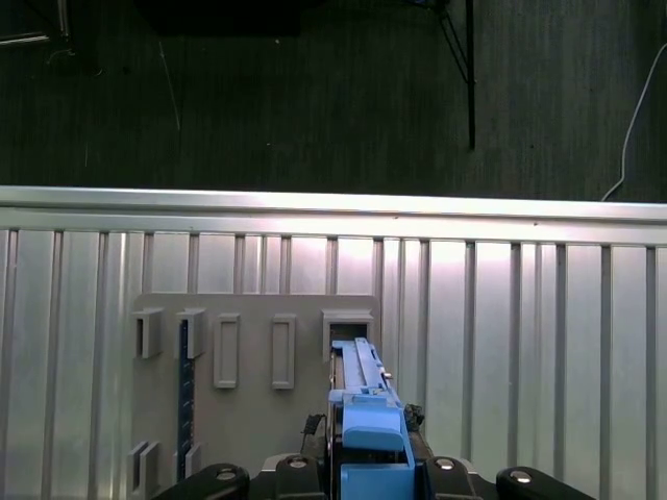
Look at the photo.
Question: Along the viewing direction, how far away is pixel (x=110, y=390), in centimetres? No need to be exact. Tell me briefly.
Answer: Looking through the camera, pixel (x=110, y=390) is about 35 cm away.

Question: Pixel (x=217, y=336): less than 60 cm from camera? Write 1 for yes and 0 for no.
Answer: 1

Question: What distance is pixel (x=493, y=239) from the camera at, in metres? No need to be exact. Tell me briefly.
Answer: The camera sees pixel (x=493, y=239) at a depth of 0.35 m.

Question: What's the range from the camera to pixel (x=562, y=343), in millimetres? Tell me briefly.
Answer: Pixel (x=562, y=343) appears at a camera distance of 350 mm.

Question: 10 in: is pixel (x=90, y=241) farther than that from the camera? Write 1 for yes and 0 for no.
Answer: 1

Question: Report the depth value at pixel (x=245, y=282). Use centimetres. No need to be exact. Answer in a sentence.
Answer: From where the picture was taken, pixel (x=245, y=282) is about 35 cm away.

